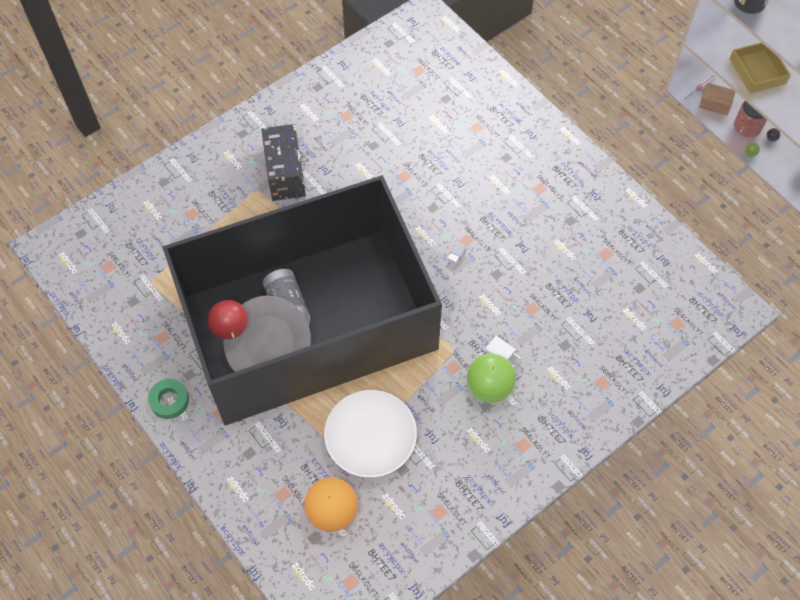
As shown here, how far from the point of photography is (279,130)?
1944mm

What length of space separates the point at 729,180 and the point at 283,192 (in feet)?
5.35

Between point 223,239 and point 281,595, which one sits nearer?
point 281,595

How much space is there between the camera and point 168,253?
170.7cm

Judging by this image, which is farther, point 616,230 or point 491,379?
point 616,230

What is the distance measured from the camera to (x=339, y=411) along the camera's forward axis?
1.74 meters

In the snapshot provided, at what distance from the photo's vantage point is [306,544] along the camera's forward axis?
1663 mm

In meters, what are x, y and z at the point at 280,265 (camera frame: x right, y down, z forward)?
(-0.212, -0.061, 1.888)

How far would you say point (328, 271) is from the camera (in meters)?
1.88

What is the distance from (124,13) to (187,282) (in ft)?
6.05

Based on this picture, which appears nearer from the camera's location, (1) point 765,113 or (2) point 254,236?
(2) point 254,236

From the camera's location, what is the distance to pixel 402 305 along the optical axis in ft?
6.07

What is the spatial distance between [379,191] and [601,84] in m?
1.64

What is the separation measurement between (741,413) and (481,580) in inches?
31.70

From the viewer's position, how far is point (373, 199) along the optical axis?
5.964 feet

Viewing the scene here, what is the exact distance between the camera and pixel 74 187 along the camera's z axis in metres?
3.06

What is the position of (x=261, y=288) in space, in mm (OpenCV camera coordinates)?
(-243, -20, 1867)
